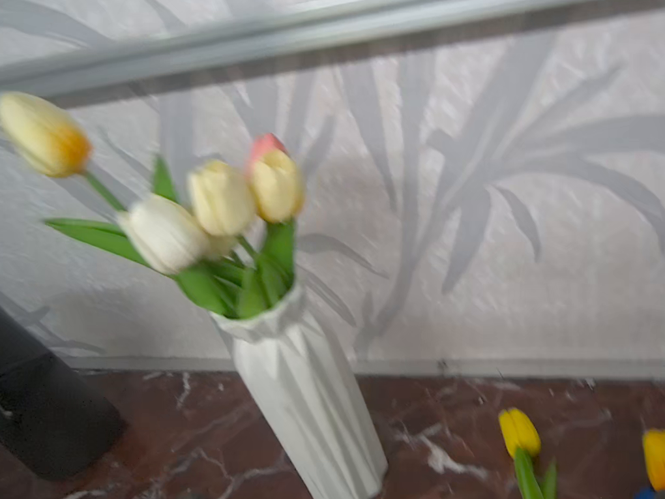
- For this image, is the surface at (8, 188) less than 300 mm away from the camera? (Y/N)
- N
- Not the pixel distance, the real one: how far is the surface at (8, 188) from the white ribbed vase seen at (310, 408) (mm)?
- roughly 520 mm
- How distant is the surface at (226, 188) from the yellow tulip seen at (520, 432) (mm)?
- That's roughly 339 mm.
- How far is the surface at (151, 227) from me, looking through this camera (mm)?
- 282 mm.
- Which is nearest the camera out of the yellow tulip seen at (520, 432) and the surface at (502, 298)?
- The yellow tulip seen at (520, 432) is nearer.
